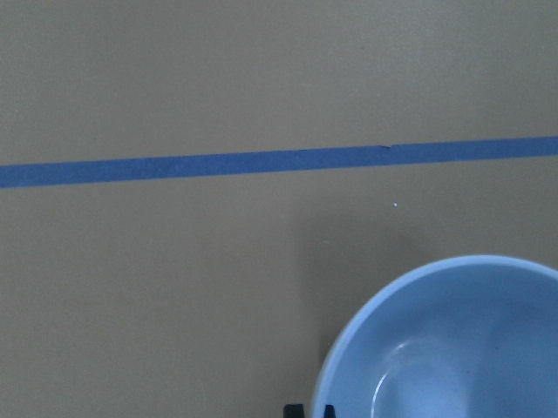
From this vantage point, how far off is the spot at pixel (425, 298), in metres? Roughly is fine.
0.17 metres.
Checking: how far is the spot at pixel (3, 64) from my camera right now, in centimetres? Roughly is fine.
18 centimetres.
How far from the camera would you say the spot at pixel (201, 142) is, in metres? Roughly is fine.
0.19 metres.
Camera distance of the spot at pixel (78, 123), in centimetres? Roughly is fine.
18 centimetres.
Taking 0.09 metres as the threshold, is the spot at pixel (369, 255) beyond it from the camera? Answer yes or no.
Yes.
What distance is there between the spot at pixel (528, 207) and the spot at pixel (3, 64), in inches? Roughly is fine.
10 inches.
